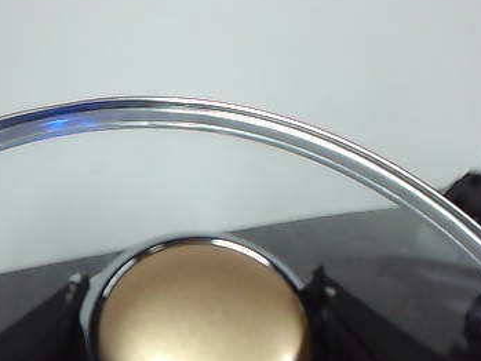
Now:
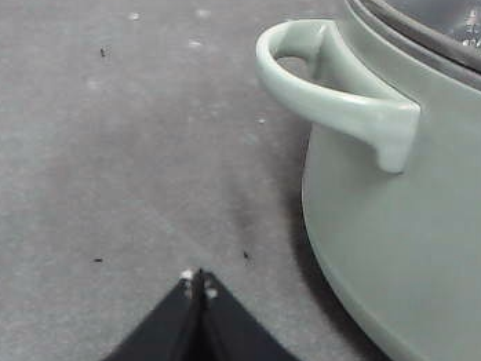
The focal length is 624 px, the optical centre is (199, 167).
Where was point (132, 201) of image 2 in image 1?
out of view
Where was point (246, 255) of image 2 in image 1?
out of view
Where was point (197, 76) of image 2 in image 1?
out of view
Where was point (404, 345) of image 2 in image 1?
out of view
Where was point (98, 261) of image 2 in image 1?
out of view
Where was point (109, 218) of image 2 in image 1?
out of view
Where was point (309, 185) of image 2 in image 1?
out of view
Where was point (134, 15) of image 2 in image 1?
hidden
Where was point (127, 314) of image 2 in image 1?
out of view
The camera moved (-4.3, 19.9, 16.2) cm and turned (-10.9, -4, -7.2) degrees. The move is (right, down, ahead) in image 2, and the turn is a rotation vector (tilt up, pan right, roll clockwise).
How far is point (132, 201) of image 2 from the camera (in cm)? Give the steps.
Match in image 1: out of view, so can't triangulate
Depth ≈ 35.0 cm
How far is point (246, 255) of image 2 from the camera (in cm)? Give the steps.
Match in image 1: out of view, so can't triangulate
Depth ≈ 31.5 cm
